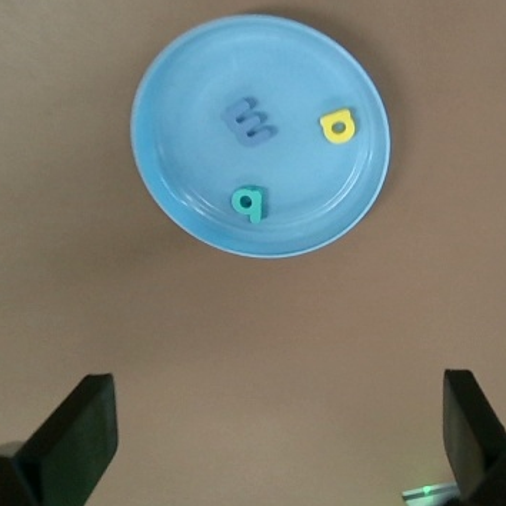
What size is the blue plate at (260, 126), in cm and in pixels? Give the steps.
Actual span ≈ 19.8 cm
Edges: (132, 136), (389, 136)
Apparent span = 389 - 132 = 257 px
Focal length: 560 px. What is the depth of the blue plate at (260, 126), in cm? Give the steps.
Distance = focal length × actual span / apparent span = 560 × 19.8 / 257 = 43.1 cm
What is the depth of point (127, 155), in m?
0.462
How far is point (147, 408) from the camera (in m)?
0.581
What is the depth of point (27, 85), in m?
0.441
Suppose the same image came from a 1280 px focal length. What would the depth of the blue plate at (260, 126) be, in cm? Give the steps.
Distance = focal length × actual span / apparent span = 1280 × 19.8 / 257 = 98.6 cm
